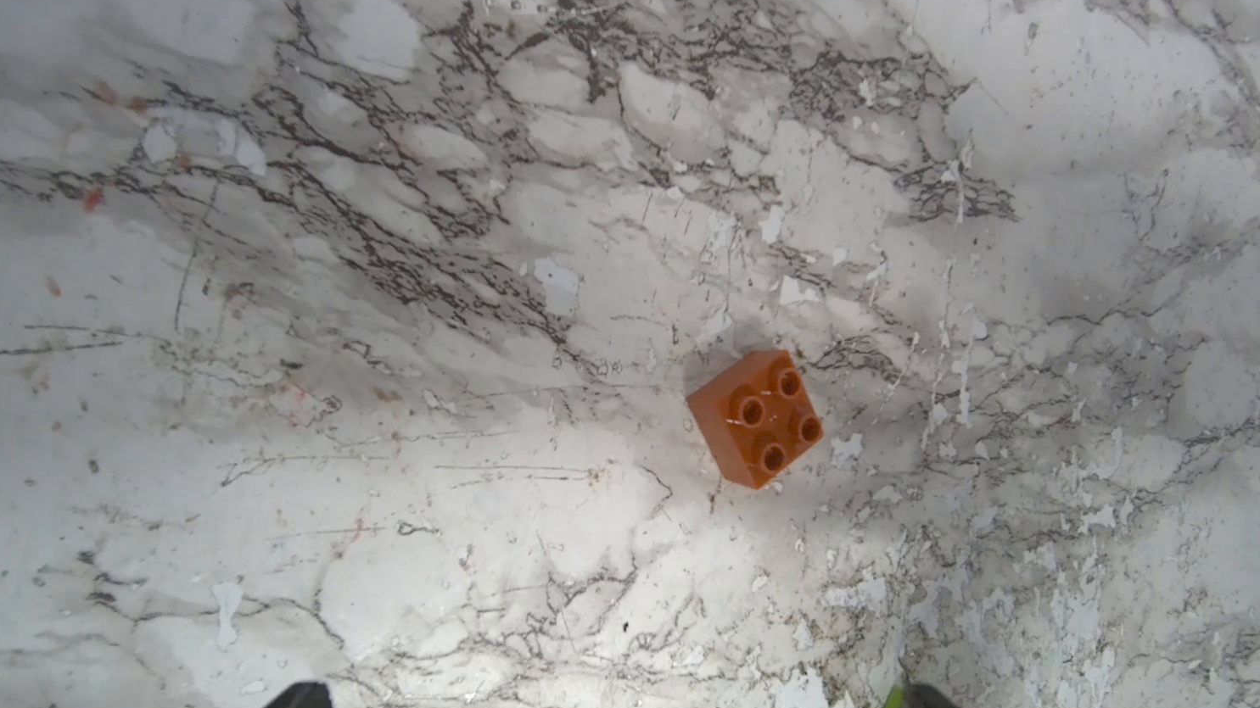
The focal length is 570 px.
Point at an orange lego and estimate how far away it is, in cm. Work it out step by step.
Location: (756, 415)
Edges: (708, 444), (807, 395)
Apparent size = √((807 - 708)² + (444 - 395)²) = 110 px
Real size ≈ 3.5 cm
Distance = focal length · real size / apparent size = 570 · 3.5 / 110 = 18.1 cm
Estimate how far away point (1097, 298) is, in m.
0.262
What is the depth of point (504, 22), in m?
0.167
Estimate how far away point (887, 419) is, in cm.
22.3
